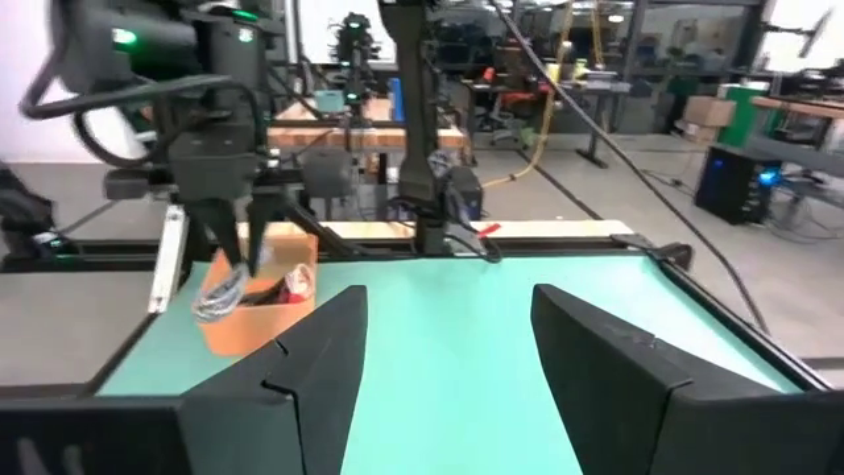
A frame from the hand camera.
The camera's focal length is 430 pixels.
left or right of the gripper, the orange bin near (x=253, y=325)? Looks like left.
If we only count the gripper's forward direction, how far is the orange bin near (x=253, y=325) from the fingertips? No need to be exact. Roughly 30 centimeters ahead of the tips.
